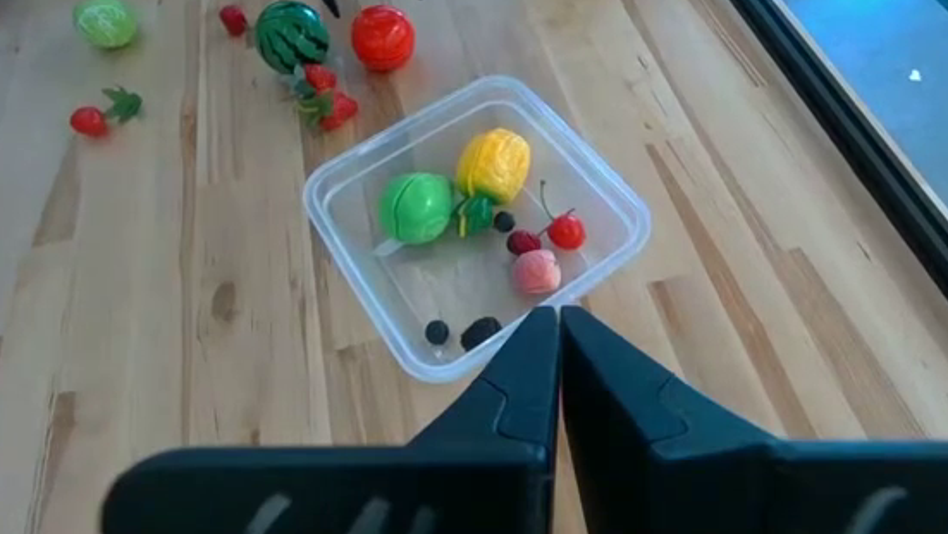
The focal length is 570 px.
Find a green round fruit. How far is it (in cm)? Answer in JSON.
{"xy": [413, 205], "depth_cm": 38.2}
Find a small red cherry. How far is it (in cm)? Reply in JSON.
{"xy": [566, 233], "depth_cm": 39.2}
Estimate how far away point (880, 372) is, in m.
0.351
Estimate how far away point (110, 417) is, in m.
0.357
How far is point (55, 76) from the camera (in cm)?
50.7
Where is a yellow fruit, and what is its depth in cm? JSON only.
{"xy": [494, 162], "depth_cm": 39.1}
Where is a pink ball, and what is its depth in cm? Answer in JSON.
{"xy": [535, 273], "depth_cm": 37.4}
